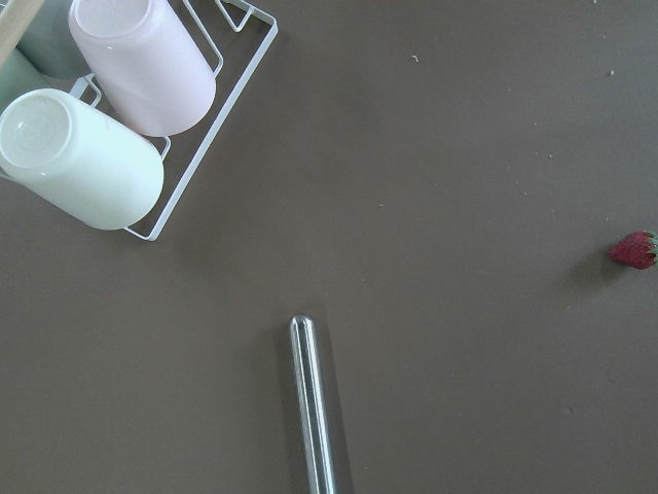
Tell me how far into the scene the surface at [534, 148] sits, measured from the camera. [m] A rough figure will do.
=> 0.43
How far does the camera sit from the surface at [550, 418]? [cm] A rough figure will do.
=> 40
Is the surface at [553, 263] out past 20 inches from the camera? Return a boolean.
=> False
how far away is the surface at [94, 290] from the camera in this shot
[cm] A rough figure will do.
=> 42
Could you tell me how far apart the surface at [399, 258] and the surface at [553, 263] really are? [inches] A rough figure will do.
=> 5
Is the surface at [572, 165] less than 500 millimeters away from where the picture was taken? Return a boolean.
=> True
